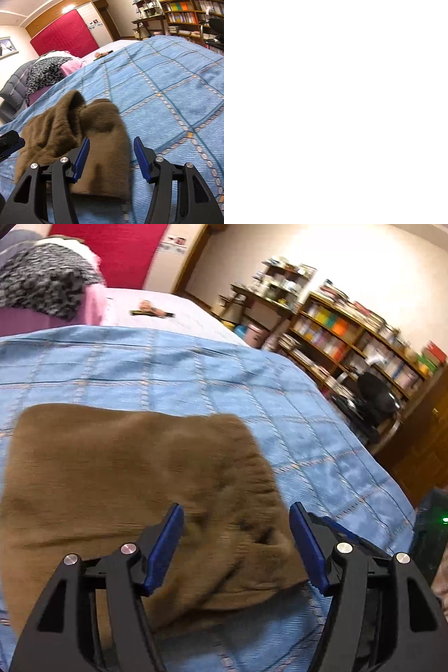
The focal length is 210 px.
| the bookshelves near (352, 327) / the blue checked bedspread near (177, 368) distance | 6.9 feet |
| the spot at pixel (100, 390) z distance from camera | 1.1 feet |
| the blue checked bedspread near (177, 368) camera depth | 1.5 feet |
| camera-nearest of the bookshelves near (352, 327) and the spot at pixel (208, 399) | The spot at pixel (208, 399) |
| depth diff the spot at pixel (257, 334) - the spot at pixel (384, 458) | 2.8 feet |
